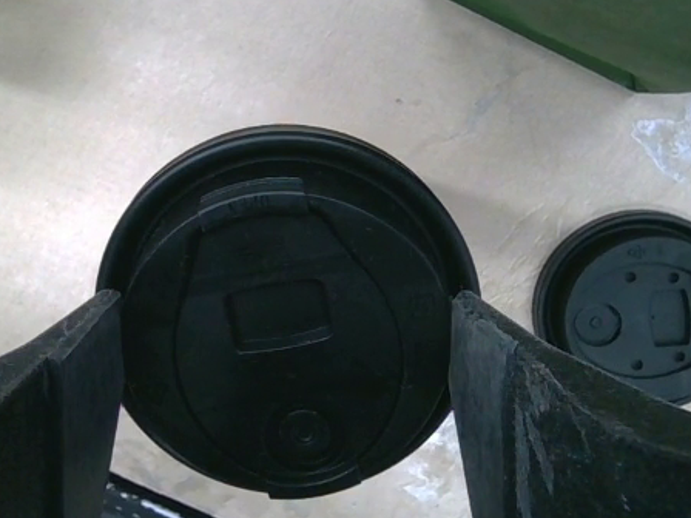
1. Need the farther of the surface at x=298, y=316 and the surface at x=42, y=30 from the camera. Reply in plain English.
Between the surface at x=298, y=316 and the surface at x=42, y=30, the more distant from the lens is the surface at x=42, y=30.
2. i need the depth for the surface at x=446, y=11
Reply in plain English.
In this image, the depth of the surface at x=446, y=11 is roughly 29.8 centimetres.
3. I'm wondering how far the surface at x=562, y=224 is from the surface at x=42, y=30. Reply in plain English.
Measured in 3D, the distance from the surface at x=42, y=30 to the surface at x=562, y=224 is 26.3 centimetres.
